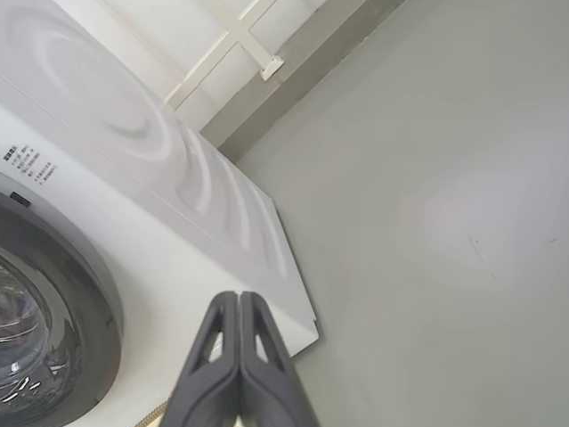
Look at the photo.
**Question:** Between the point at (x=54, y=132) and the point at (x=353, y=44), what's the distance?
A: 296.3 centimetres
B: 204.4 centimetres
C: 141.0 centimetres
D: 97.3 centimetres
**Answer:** D: 97.3 centimetres

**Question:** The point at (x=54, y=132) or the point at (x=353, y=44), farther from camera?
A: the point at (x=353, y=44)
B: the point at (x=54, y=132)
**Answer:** A: the point at (x=353, y=44)

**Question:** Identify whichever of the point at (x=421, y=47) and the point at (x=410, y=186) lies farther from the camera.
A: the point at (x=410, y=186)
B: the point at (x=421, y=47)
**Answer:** B: the point at (x=421, y=47)

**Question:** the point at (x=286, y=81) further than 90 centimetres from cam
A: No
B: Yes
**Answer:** B: Yes

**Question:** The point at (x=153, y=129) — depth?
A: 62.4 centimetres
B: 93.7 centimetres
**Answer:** A: 62.4 centimetres

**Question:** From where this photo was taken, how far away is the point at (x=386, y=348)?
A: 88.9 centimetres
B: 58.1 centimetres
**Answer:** B: 58.1 centimetres

